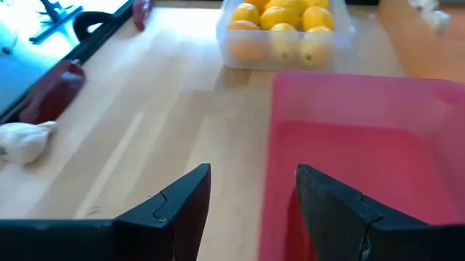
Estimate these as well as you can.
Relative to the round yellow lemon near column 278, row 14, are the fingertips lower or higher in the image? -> In the image, the fingertips appear lower than the round yellow lemon near column 278, row 14.
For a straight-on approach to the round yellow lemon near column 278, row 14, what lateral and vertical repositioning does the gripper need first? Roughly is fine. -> Just 6 cm right and 11 cm up.
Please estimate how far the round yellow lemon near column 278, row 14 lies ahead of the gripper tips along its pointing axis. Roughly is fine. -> Around 34 cm forward.
